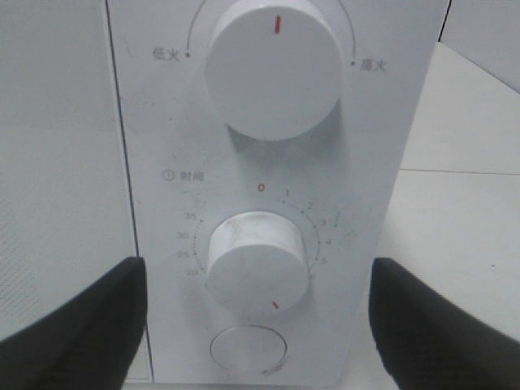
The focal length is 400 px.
**Along the gripper's pointing direction, how far is the fingertip plane from the round button?
(A) 1.9 inches (B) 3.4 inches**
(A)

**Sideways adjustment for the round button?**
0.2 inches to the left

**Before approaching the power knob, how far must I move horizontally and vertically to be lined up?
(A) 0.2 inches to the right, then 2.4 inches up (B) 0.2 inches to the right, then 2.4 inches down**
(A)

**How much should the hand move up or down, in its own frame, to line up with the round button?
(A) 2.8 inches up (B) 2.8 inches down**
(B)

